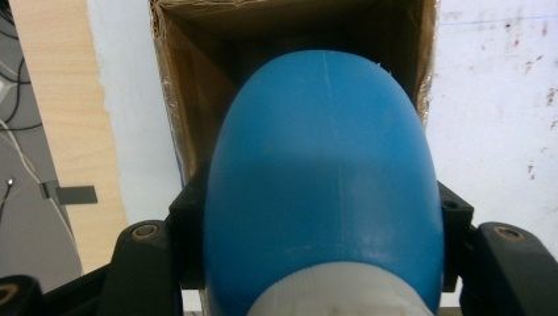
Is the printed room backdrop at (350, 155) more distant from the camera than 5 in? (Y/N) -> I don't see any printed room backdrop in this image.
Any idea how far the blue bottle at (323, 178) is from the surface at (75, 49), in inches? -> 13.0 in
